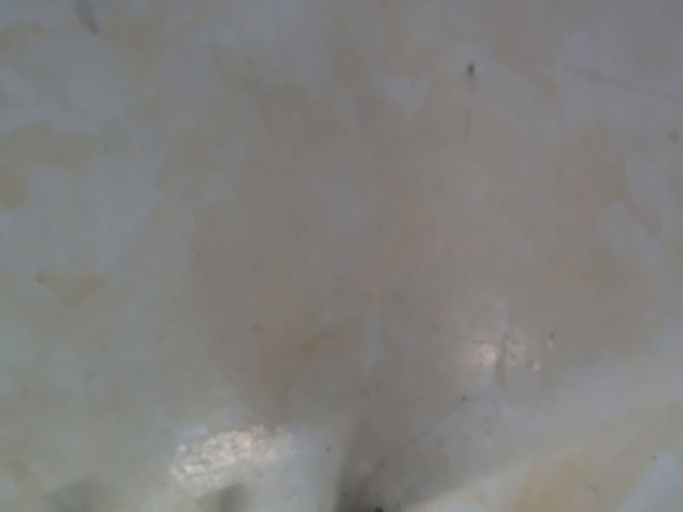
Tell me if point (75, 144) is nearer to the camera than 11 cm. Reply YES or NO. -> YES.
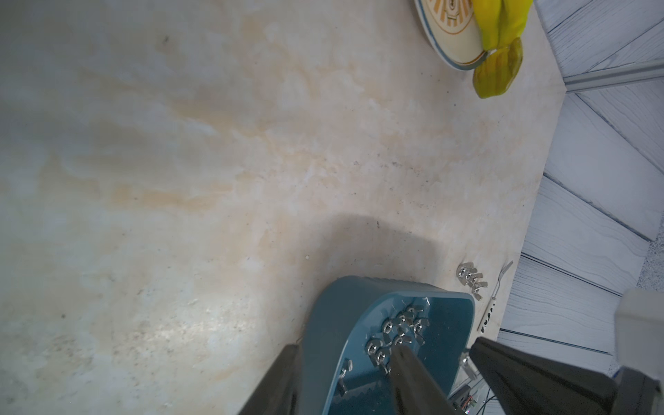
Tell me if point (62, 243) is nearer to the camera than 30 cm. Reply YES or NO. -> YES.
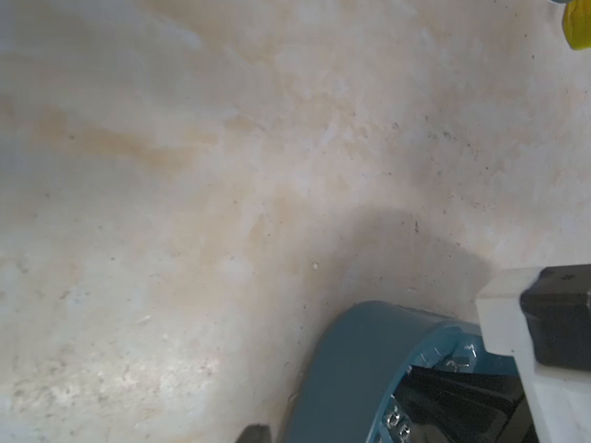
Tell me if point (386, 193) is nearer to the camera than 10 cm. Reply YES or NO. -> NO.
